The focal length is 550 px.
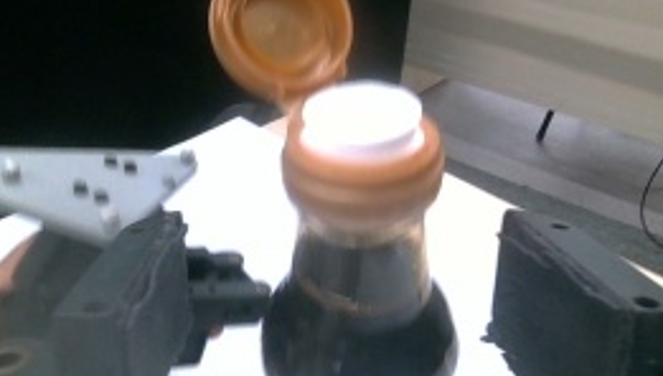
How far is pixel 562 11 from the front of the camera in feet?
4.661

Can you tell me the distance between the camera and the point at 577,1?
4.552 ft

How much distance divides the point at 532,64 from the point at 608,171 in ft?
1.514

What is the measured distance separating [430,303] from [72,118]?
35.37 inches

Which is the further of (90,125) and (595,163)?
(595,163)

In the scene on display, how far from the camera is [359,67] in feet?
4.576

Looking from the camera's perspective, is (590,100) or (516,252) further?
(590,100)

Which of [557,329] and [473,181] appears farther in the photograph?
[473,181]

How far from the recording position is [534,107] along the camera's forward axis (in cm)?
207.8

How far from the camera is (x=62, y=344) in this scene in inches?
2.48

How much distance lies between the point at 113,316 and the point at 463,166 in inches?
70.55

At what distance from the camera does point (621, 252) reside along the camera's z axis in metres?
1.486

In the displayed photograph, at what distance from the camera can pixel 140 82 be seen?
3.240 ft

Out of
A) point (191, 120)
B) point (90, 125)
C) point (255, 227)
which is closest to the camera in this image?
point (255, 227)

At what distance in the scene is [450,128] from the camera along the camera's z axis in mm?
1994

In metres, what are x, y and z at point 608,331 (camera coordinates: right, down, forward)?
(0.035, 0.019, 0.073)

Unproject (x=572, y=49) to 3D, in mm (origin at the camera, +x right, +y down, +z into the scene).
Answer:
(602, -345, 1447)

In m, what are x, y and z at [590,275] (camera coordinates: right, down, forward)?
(0.036, 0.012, 0.079)

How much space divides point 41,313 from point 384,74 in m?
1.346

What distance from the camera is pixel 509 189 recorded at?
1691 mm

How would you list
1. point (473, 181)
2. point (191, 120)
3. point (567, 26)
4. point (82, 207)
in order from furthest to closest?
point (473, 181) > point (567, 26) > point (191, 120) > point (82, 207)

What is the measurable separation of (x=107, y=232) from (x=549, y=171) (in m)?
1.764

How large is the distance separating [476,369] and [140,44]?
32.54 inches
